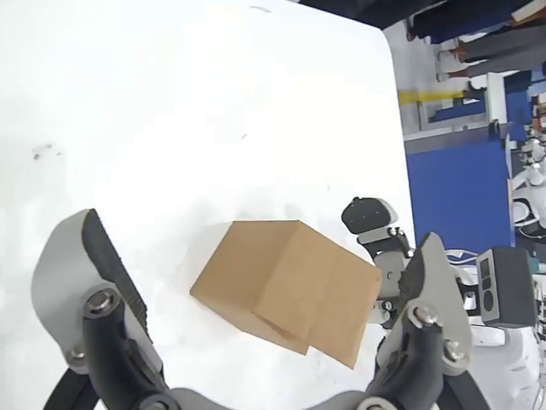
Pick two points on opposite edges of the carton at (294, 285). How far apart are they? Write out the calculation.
Physical size ~ 14.1 cm
Edge pixels: (213, 252), (368, 315)
Apparent size = sqrt((368 - 213)**2 + (315 - 252)**2) = 167 px
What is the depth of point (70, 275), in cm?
7.8
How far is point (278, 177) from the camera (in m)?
0.340
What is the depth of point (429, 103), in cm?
285.7
